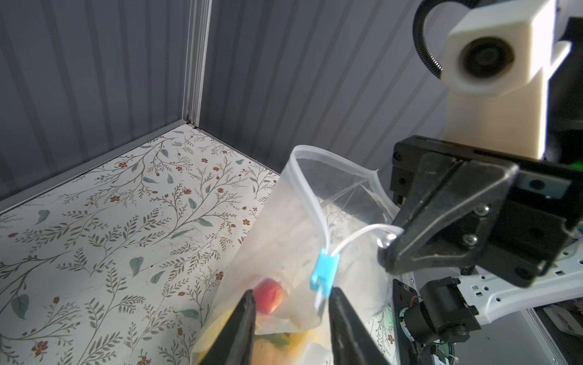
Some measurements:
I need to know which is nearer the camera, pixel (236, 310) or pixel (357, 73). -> Pixel (236, 310).
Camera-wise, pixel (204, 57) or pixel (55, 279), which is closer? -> Pixel (55, 279).
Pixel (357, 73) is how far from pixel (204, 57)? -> Roughly 434 mm.
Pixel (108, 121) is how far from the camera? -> Roughly 453 mm.
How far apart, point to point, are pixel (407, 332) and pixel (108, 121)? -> Roughly 775 mm.
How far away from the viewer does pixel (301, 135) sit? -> Roughly 630 mm.
